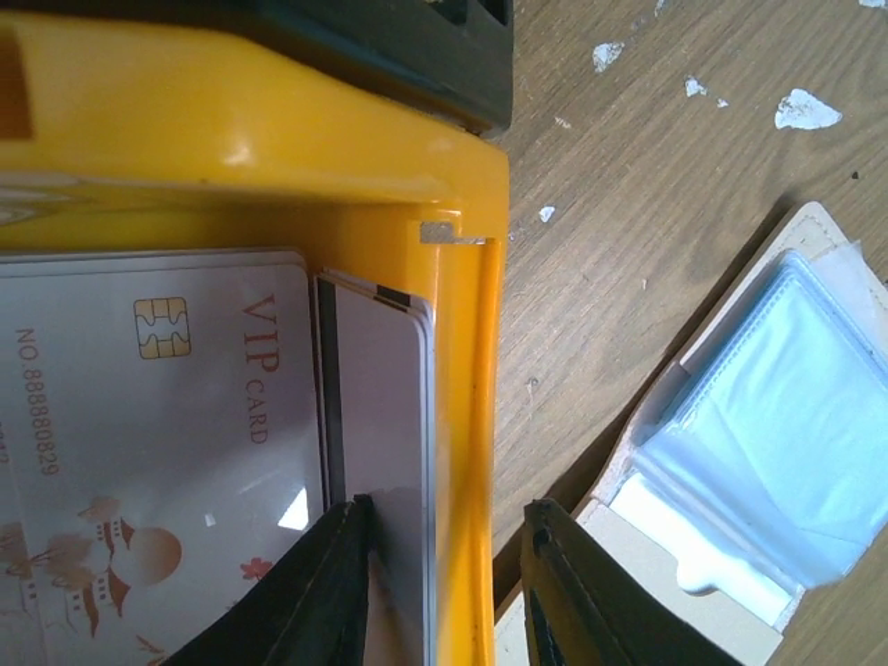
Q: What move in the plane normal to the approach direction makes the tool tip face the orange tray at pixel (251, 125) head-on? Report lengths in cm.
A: left: 1.6, up: 6.9
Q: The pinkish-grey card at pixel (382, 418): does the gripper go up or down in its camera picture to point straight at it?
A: up
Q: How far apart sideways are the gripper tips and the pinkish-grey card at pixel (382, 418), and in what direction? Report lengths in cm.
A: left: 1.1
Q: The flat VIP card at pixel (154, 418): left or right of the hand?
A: left
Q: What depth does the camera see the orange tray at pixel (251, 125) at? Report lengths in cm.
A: 4.4
